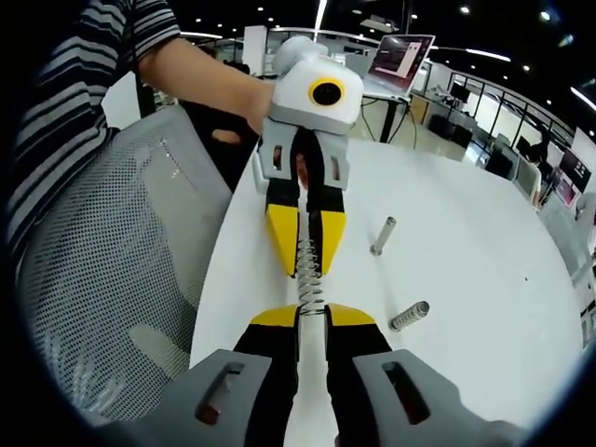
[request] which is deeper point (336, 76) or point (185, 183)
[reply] point (185, 183)
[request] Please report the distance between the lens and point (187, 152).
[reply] 22.1 cm
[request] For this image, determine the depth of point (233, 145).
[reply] 88.1 cm
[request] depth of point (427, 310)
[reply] 13.4 cm
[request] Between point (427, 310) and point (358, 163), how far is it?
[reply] 34.9 cm
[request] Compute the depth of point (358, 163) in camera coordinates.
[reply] 41.5 cm
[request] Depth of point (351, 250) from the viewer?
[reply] 24.5 cm
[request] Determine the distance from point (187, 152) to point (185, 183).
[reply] 4.5 cm
